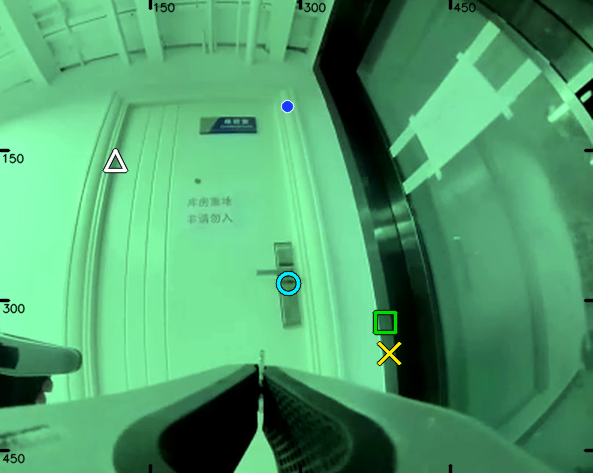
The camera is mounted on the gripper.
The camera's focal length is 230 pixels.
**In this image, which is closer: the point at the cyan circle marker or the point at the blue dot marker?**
The point at the cyan circle marker

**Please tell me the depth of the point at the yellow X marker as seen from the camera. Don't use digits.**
Seven hundred eighty-three millimetres

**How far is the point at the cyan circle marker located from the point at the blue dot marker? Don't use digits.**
Nine hundred twenty-four millimetres

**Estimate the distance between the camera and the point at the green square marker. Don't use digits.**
Eight hundred twenty-six millimetres

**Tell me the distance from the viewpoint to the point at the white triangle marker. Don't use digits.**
Eight hundred twenty-nine millimetres

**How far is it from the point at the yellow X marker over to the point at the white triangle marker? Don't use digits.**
One thousand four hundred forty-four millimetres

